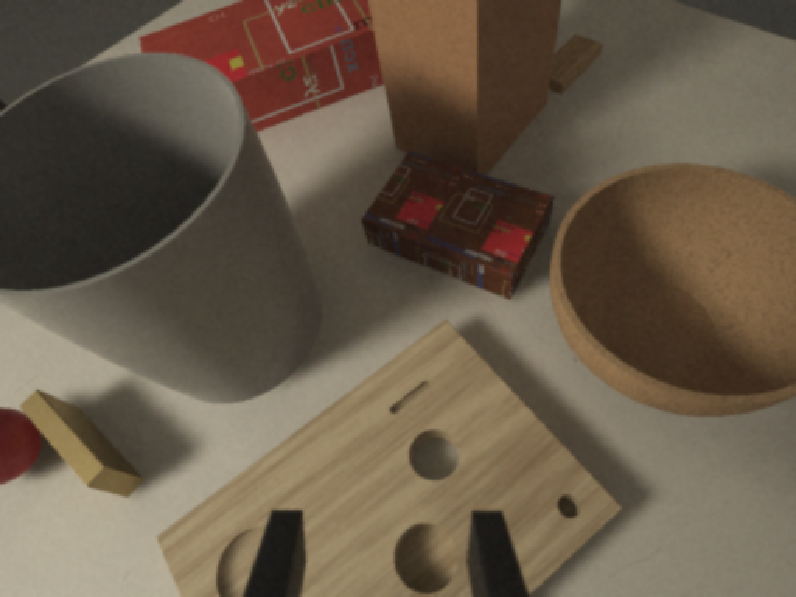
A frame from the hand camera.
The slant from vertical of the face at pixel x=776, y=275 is 25°.
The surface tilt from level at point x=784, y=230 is 84°.
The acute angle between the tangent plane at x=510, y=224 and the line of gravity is 90°.
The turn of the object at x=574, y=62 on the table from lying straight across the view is 49°.
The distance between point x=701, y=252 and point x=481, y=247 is 4.9 inches.
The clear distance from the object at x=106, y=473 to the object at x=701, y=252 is 9.4 inches.
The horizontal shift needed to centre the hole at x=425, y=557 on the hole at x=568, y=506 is 2.8 inches.
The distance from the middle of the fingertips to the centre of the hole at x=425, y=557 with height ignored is 0.1 inches.
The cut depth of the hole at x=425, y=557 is 0.6 inches.
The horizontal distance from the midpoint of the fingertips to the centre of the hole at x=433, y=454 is 1.9 inches.
